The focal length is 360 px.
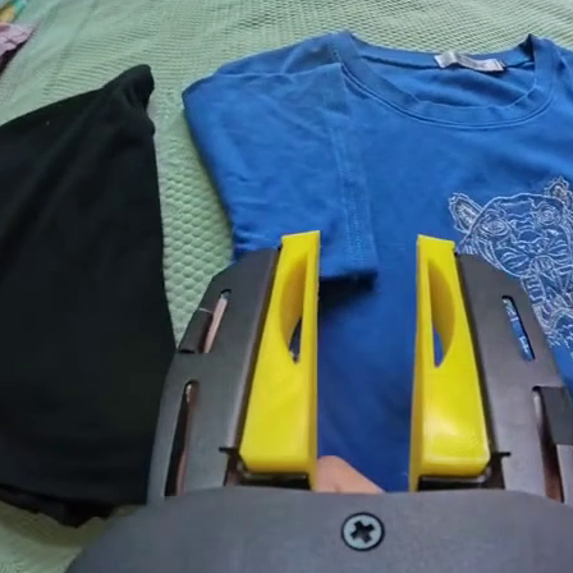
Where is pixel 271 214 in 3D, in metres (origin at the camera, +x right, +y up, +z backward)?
(-0.011, 0.049, -0.246)

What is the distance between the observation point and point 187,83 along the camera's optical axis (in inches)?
13.18

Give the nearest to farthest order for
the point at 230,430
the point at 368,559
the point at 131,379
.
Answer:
the point at 368,559 → the point at 230,430 → the point at 131,379

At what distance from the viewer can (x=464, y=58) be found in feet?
0.966

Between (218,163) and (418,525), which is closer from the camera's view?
(418,525)

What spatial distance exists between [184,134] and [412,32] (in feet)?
0.911

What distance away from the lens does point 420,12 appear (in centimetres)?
34.9

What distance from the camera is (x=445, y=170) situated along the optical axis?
10.23 inches

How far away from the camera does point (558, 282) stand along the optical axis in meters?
0.226

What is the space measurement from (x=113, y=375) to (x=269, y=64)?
0.954 feet

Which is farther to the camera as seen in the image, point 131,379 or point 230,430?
point 131,379

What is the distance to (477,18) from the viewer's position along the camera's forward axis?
0.340 meters

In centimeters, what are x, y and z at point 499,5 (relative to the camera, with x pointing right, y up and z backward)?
(28.8, 41.3, -35.9)

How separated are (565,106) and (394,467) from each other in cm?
38.7

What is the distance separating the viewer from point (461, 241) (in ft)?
0.796

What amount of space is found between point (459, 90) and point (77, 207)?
14.05 inches

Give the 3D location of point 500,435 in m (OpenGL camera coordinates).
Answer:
(0.042, -0.032, -0.061)

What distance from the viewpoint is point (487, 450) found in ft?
0.198

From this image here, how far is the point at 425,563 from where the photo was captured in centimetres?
4.3

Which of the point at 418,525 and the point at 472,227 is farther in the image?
the point at 472,227

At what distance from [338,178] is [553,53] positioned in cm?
33.1

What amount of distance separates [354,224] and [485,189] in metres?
0.118

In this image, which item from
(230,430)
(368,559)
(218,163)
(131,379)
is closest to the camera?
(368,559)
